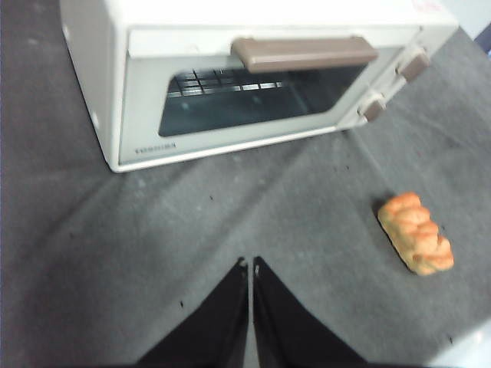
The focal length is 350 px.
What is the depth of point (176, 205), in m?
0.38
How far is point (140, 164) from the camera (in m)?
0.35
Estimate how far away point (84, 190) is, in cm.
35.4
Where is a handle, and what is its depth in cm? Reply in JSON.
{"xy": [304, 54], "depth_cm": 26.7}
